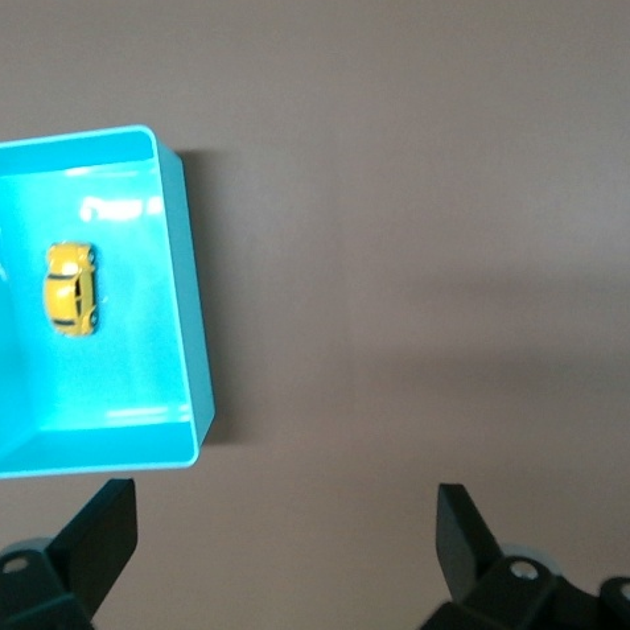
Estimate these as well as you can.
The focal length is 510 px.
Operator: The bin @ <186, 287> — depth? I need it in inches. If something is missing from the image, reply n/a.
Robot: 21 inches
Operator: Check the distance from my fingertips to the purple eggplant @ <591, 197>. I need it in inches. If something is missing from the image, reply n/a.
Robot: n/a
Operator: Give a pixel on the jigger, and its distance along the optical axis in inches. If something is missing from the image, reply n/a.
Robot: n/a
